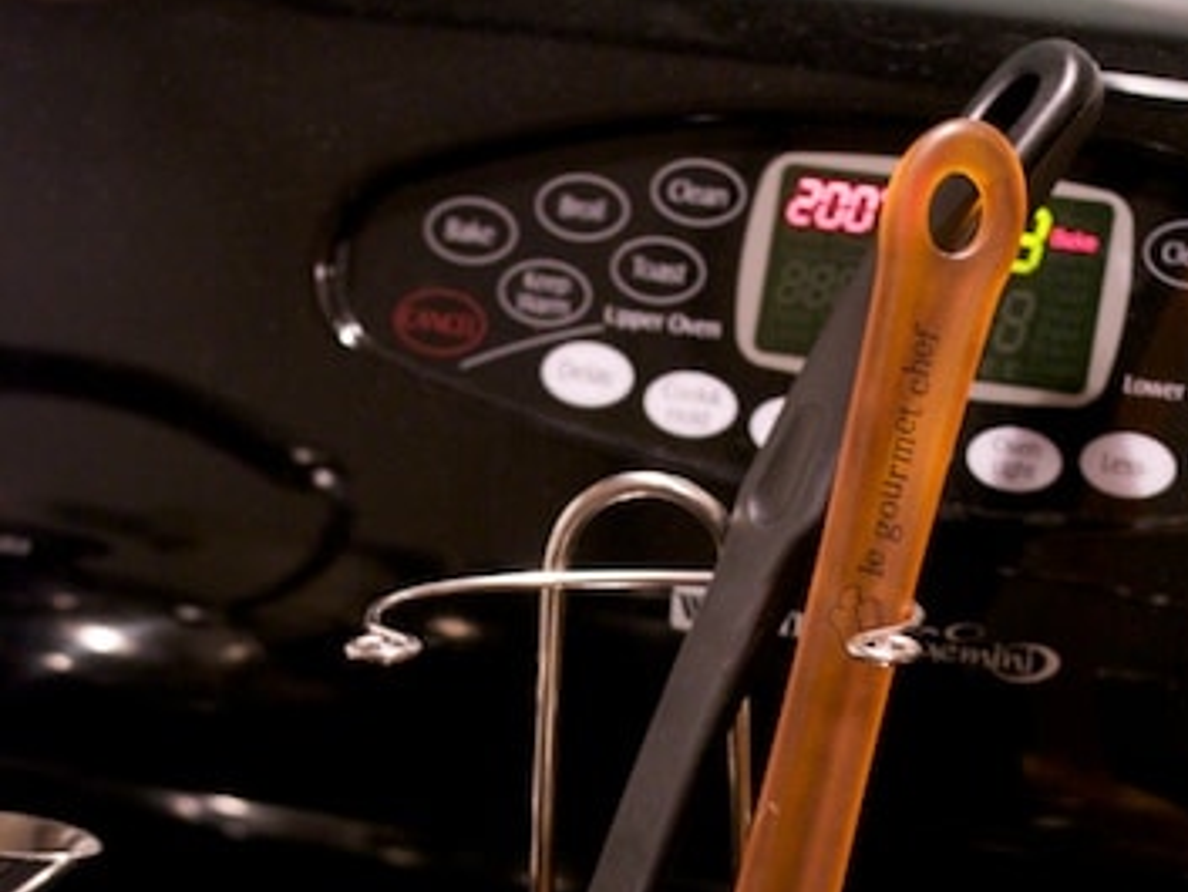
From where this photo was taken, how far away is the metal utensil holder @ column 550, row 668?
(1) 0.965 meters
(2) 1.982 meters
(1) 0.965 meters
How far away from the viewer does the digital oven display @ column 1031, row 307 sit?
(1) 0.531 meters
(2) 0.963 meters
(2) 0.963 meters
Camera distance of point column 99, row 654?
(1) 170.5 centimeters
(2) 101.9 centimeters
(2) 101.9 centimeters
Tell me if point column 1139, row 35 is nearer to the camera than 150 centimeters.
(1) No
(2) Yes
(2) Yes
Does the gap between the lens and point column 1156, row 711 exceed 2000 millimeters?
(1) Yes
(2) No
(2) No
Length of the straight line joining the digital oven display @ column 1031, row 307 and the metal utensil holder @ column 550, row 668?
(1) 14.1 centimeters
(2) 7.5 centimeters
(1) 14.1 centimeters
